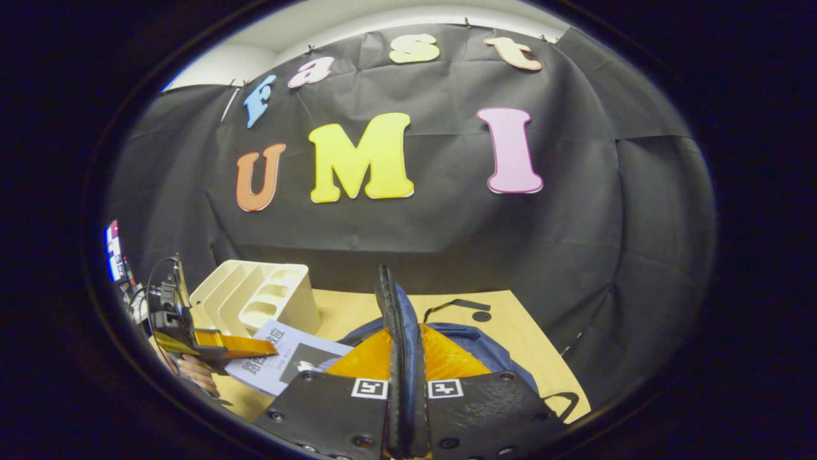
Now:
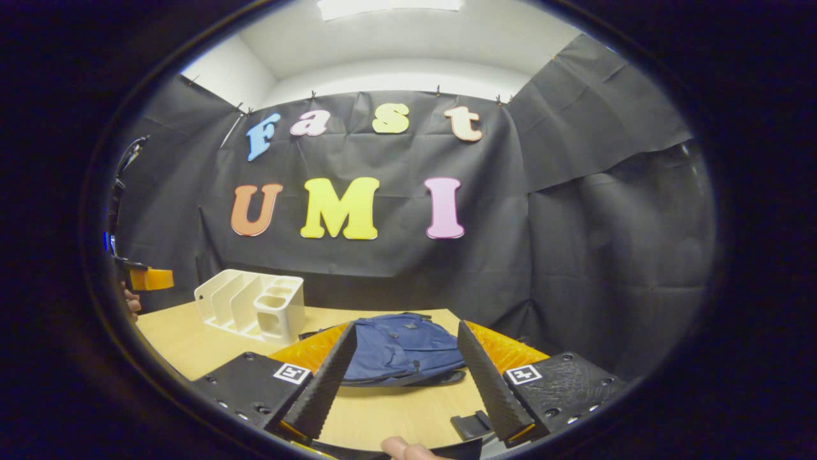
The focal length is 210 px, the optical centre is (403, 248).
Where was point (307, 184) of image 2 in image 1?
[312, 135]
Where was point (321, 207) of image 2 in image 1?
[332, 160]
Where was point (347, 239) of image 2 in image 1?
[372, 199]
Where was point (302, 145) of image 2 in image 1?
[303, 96]
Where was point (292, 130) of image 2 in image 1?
[290, 84]
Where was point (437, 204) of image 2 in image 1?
[500, 143]
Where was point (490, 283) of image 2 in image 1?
[569, 261]
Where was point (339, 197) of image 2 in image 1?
[355, 143]
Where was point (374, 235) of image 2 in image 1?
[409, 191]
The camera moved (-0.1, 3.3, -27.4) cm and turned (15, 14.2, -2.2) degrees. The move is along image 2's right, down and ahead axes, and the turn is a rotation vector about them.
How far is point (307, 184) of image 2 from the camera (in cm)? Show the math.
Same point in image 1: (312, 135)
Lens distortion: too large to triangulate
Depth ≈ 87.0 cm
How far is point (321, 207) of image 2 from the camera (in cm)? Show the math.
Same point in image 1: (332, 160)
Lens distortion: too large to triangulate
Depth ≈ 86.7 cm
